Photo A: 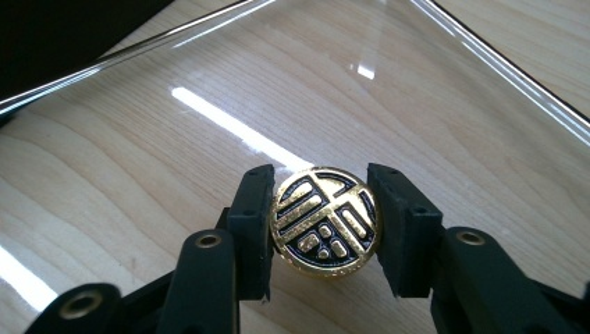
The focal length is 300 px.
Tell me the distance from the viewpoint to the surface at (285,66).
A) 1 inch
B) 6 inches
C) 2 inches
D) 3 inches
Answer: B)
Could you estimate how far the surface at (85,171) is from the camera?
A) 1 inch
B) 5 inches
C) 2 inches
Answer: B)
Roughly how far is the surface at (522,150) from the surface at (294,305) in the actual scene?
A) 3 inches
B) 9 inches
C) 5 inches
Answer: C)
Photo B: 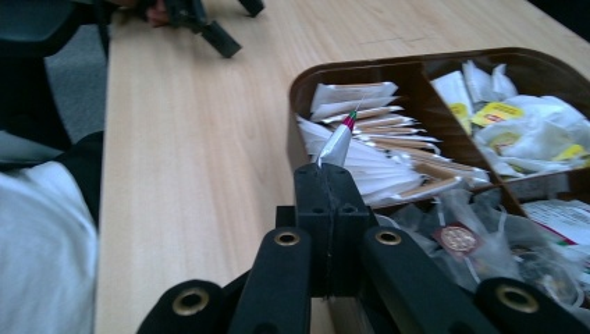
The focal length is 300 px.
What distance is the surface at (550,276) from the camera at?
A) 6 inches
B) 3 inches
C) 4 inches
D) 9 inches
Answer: A)
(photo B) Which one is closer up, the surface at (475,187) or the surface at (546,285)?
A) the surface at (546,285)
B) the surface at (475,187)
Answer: A)
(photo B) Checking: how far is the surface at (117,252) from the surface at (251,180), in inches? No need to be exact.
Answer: 4 inches
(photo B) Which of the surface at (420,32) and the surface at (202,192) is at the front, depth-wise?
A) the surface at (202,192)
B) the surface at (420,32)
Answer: A)
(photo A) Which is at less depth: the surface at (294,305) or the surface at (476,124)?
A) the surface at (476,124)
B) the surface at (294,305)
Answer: B)
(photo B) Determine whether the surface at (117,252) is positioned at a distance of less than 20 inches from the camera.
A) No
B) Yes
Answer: B)
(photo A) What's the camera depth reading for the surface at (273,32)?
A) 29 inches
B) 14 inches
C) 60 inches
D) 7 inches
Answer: D)
